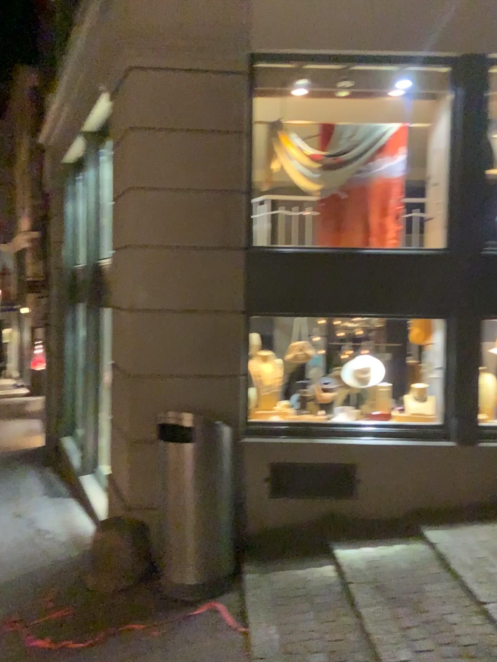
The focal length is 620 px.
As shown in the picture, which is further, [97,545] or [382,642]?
[97,545]

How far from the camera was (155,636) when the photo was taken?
3.52 meters

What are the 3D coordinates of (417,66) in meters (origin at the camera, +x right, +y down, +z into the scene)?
(1.24, -1.94, 4.50)

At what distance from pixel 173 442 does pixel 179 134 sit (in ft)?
7.06

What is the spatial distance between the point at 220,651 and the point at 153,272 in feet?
8.03

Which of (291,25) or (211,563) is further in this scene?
(291,25)

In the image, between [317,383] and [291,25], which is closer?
[291,25]

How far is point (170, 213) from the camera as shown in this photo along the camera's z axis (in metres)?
4.45

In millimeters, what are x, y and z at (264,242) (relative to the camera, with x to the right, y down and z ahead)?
(122, -663, 4677)

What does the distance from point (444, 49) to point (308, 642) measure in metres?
3.99

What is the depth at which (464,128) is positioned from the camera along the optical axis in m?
4.55

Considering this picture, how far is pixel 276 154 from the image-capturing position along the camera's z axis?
4.82 metres

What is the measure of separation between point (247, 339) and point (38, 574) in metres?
2.28

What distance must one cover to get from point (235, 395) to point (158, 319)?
79cm

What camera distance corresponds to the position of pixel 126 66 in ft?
14.4

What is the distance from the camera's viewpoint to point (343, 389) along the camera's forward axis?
496cm

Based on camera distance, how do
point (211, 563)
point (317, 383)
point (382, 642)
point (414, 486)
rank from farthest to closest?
point (317, 383)
point (414, 486)
point (211, 563)
point (382, 642)

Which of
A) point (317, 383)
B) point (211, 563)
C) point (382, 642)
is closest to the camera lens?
point (382, 642)

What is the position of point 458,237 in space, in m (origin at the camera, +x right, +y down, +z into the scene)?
(1.56, -0.70, 4.60)

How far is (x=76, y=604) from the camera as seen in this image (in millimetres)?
4039

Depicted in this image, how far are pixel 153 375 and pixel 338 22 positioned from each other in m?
2.88

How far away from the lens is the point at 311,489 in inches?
183

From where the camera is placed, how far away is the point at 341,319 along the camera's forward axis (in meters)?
4.72
